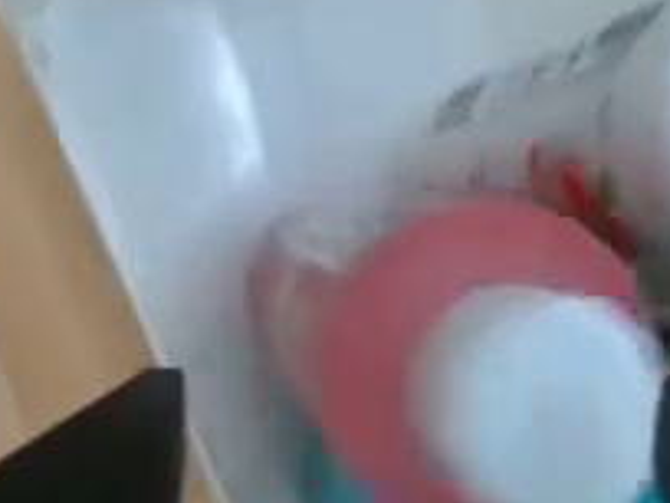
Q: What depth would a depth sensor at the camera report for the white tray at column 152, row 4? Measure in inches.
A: Approximately 11.0 in.
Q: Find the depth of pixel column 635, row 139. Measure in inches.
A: Approximately 6.7 in.
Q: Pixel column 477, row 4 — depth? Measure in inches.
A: Approximately 11.8 in.
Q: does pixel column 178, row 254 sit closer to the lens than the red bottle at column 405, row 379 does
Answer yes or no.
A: No.
